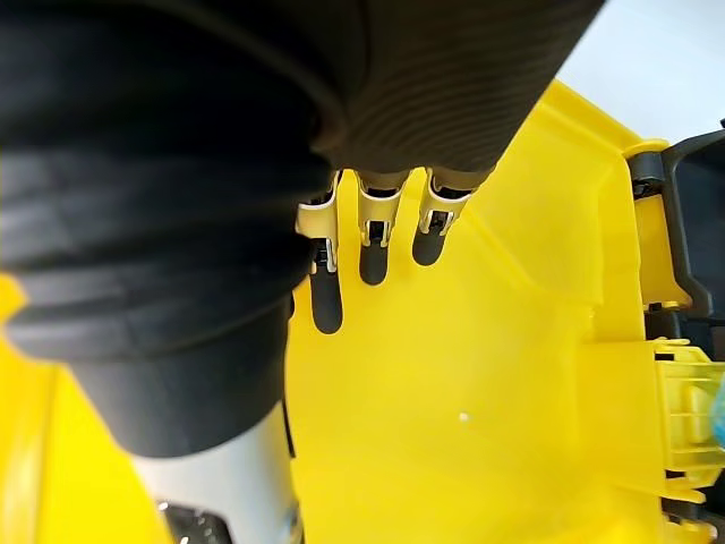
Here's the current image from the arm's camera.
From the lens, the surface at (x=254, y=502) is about 7.2 cm away.
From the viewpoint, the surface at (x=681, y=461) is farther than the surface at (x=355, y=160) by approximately 12.0 cm.
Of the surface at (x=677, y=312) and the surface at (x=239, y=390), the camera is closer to the surface at (x=239, y=390).
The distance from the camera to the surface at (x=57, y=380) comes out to 15.0 cm.
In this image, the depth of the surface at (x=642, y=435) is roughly 21.4 cm.
